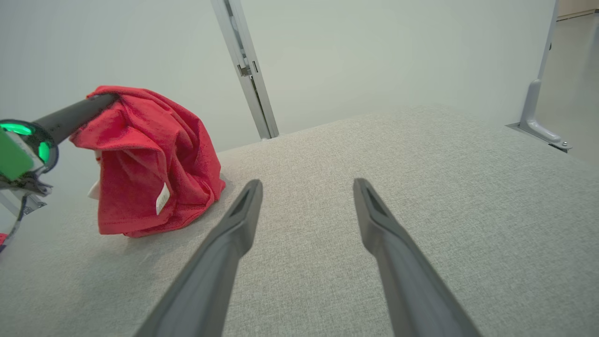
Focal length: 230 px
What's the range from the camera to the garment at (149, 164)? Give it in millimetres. 247 mm
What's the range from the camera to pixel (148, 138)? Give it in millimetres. 247 mm
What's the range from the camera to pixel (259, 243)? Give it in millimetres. 260 mm
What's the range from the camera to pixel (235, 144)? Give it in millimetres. 870 mm
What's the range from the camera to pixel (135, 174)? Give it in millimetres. 262 mm
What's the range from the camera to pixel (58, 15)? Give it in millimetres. 619 mm
